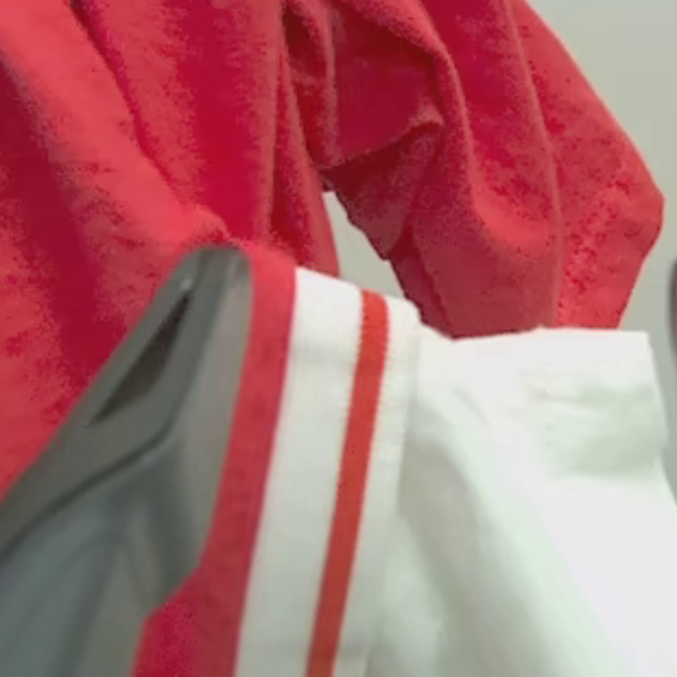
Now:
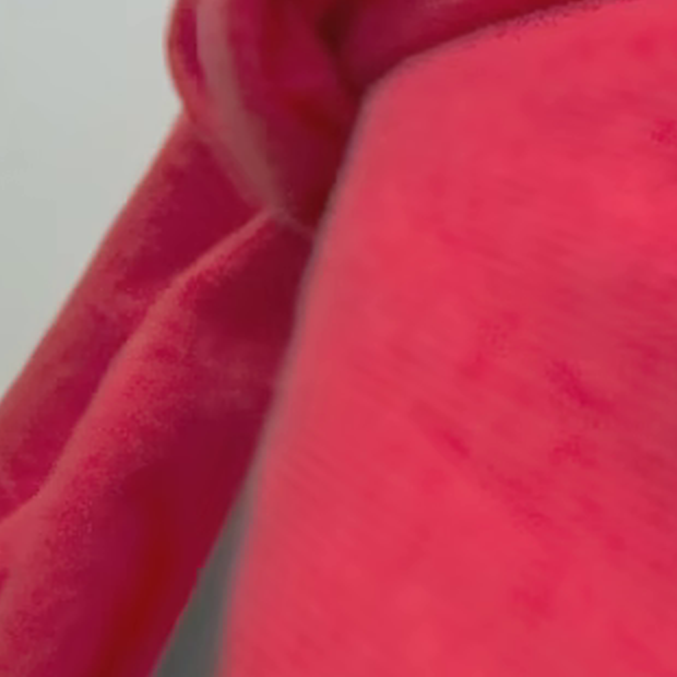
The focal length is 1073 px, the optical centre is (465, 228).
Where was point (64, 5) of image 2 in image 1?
hidden
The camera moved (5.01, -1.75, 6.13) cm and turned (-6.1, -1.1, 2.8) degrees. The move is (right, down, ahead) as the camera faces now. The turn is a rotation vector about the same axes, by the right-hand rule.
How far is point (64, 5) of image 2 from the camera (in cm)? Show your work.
Match in image 1: hidden, so can't triangulate
Estimated depth ≈ 67.4 cm
